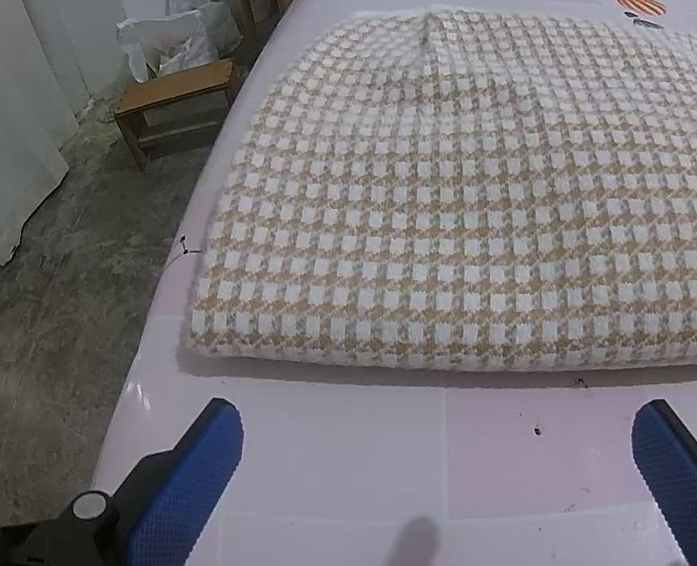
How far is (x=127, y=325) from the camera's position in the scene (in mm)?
863

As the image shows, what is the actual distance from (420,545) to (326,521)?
1.57 inches

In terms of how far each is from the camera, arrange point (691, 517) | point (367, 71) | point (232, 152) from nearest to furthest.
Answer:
1. point (691, 517)
2. point (367, 71)
3. point (232, 152)

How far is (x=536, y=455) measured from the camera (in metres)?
0.183

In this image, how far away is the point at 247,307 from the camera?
21.0 centimetres

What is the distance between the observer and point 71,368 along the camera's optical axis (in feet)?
2.706

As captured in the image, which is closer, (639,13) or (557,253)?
(557,253)

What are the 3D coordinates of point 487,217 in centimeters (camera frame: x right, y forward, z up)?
(6.3, 21.2, 3.0)

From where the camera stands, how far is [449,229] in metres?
0.214

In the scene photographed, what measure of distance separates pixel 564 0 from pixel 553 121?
34.1 cm

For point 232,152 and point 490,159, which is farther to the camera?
point 232,152

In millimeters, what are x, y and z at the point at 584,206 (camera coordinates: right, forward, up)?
(104, 196, 34)

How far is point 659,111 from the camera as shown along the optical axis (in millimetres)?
210

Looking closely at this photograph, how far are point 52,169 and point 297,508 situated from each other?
4.221 feet

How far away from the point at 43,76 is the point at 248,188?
1.317 metres

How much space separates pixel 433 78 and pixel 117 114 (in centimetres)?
98.1

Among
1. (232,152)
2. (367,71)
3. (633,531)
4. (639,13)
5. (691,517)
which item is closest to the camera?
(691,517)

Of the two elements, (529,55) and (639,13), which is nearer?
(529,55)

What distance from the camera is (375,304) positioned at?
204 mm

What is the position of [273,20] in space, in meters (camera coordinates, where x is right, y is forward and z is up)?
(-0.294, 1.518, 0.913)

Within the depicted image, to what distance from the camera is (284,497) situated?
192 mm

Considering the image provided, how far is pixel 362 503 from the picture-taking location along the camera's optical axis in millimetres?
186

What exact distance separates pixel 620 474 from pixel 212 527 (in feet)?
0.580
